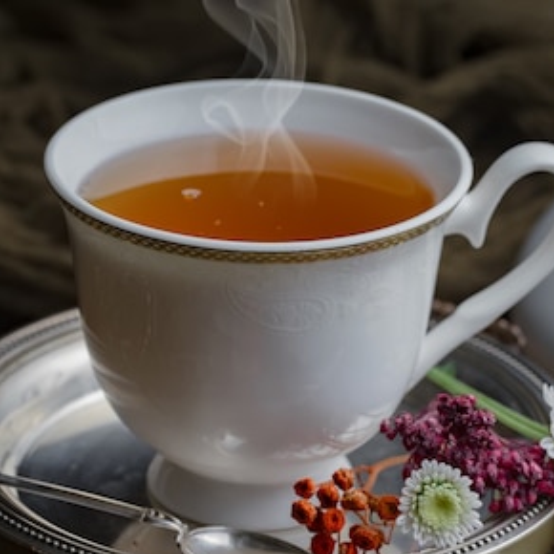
Camera distance of the cup base foot? Tell me briefly. Its depth is about 61.9 cm.
What's the distance to the silver metal tray near 100,455 from the camera position? Tell me briefly. Its depth is about 64.7 cm.
Need to know how long the cup base foot is before moving on. Tell me briefly. It's 5.0 cm long.
